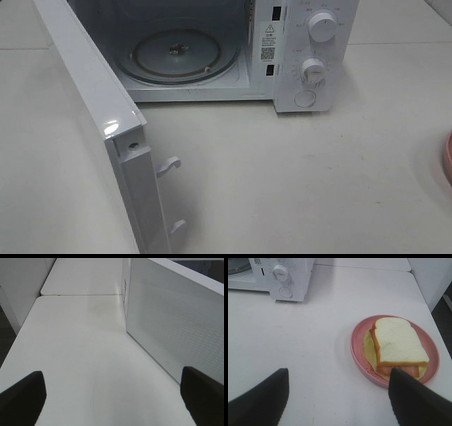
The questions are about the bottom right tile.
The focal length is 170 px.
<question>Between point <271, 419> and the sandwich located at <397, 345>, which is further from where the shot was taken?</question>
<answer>I think the sandwich located at <397, 345>.</answer>
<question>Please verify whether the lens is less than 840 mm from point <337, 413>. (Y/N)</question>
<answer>Y</answer>
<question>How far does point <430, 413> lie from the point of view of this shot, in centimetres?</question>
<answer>I'd say 7.3 cm.</answer>
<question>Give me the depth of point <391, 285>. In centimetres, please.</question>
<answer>Approximately 63.4 cm.</answer>
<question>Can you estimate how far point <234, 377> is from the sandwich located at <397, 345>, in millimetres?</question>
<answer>Around 358 mm, point to point.</answer>
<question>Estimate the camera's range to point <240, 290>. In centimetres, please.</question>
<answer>Around 55.2 cm.</answer>
